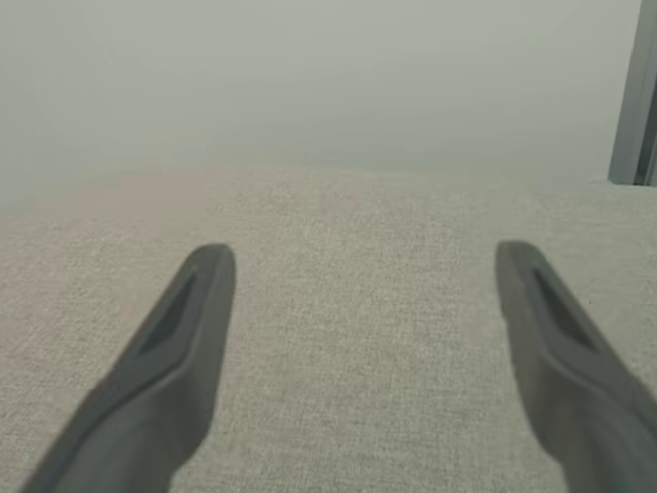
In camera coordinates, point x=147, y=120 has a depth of 80.3 centimetres.
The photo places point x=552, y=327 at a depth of 8.3 centimetres.
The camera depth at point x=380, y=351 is 29.3 centimetres.
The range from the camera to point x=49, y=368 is 29.9 centimetres.
